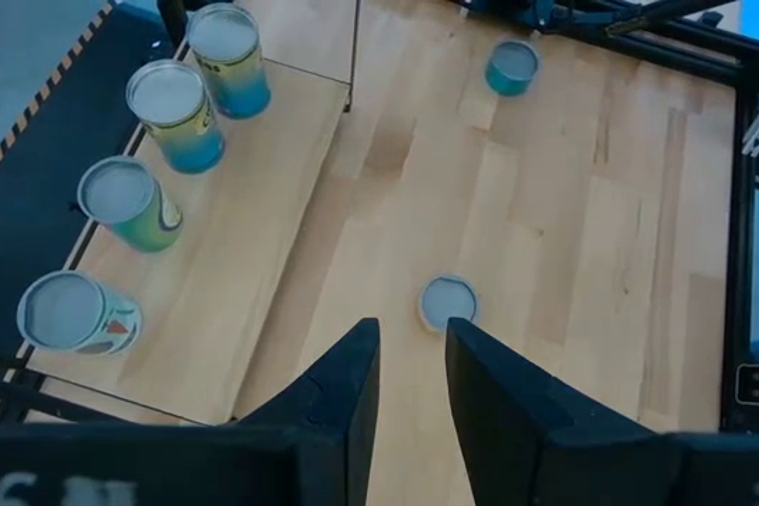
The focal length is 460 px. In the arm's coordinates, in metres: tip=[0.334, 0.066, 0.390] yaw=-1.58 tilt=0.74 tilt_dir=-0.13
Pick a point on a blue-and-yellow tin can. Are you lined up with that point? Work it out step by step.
Blue-and-yellow tin can: at (169, 100)
Spot straight below the gripper: (339, 417)
Error right in the picture ≈ -0.167 m
Error up in the picture ≈ 0.263 m
Picture right, in the arm's axes = (cos(yaw), sin(yaw)) = (cos(-1.58), sin(-1.58)) = (-0.009, -1.000)
Picture up, in the arm's axes = (-sin(yaw), cos(yaw)) = (1.000, -0.009)
Move = error right · picture right + error up · picture up = -0.167 · (-0.009, -1.000) + 0.263 · (1.000, -0.009) = (0.265, 0.165) m
Target = tip + move = (0.334, 0.066) + (0.265, 0.165) = (0.599, 0.231) m
Distance to move = √(0.265² + 0.165²) = 0.312 m
Lined up (within 0.02 m)? 0.312 ≥ 0.02, so no
